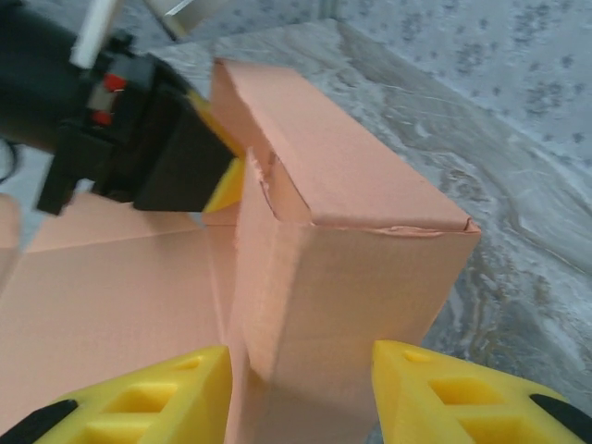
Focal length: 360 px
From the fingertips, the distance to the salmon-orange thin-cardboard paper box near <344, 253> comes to 37 millimeters.
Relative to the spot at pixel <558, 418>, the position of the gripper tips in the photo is higher.
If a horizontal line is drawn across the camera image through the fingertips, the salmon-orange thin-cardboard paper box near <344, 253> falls above it.
